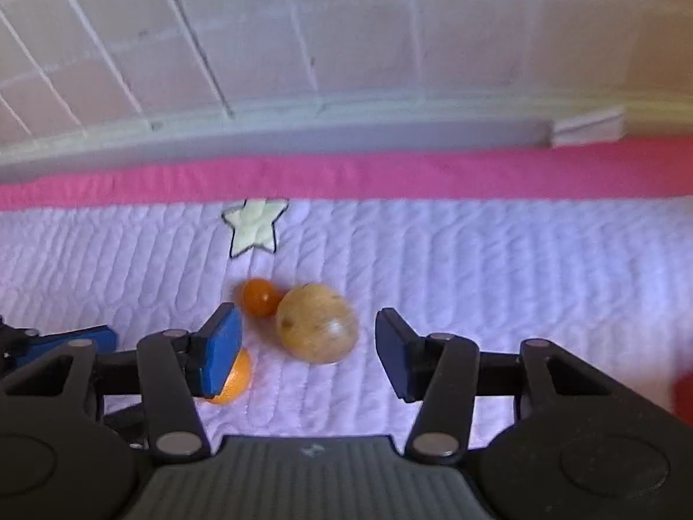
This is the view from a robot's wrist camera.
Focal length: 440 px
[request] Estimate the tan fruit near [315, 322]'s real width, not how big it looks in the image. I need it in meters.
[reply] 0.041 metres
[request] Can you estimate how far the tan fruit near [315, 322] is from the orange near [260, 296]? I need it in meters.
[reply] 0.047 metres
